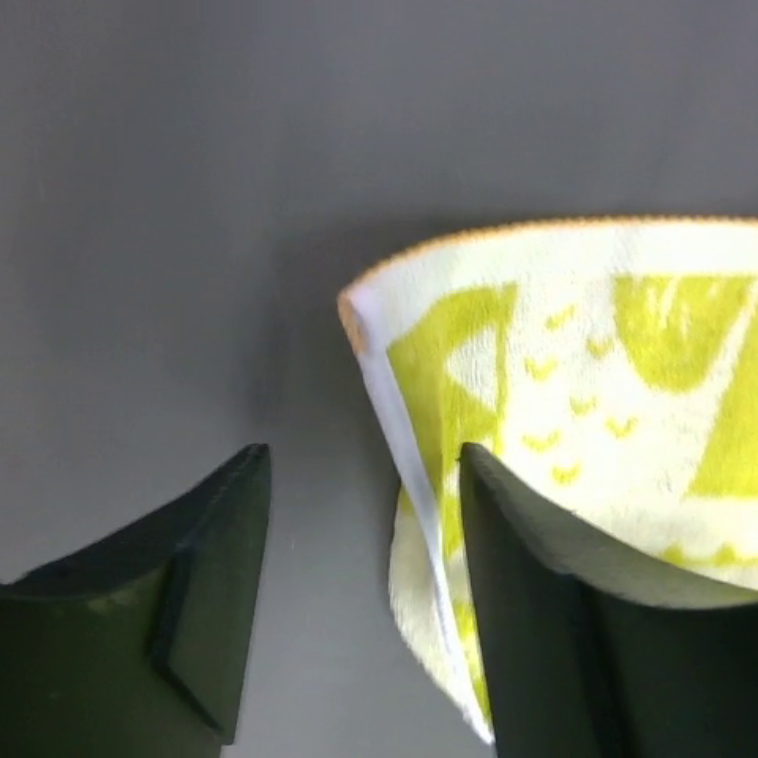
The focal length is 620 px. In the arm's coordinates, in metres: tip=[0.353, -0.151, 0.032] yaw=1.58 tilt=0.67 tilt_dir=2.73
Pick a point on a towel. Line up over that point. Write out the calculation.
Towel: pixel (654, 367)
Going straight down, the gripper lands at: (342, 435)
Offset right in the picture ≈ 0.094 m
Offset up in the picture ≈ 0.013 m
Picture right, in the arm's axes = (cos(yaw), sin(yaw)) = (cos(1.58), sin(1.58)) = (-0.009, 1.000)
Picture up, in the arm's axes = (-sin(yaw), cos(yaw)) = (-1.000, -0.009)
Move = offset right × picture right + offset up × picture up = 0.094 × (-0.009, 1.000) + 0.013 × (-1.000, -0.009) = (-0.014, 0.094) m
New position = tip + move = (0.353, -0.151) + (-0.014, 0.094) = (0.339, -0.057) m
Distance to move = √((-0.014)² + 0.094²) = 0.095 m
Already lined up (within 0.02 m)? 0.095 ≥ 0.02, so no
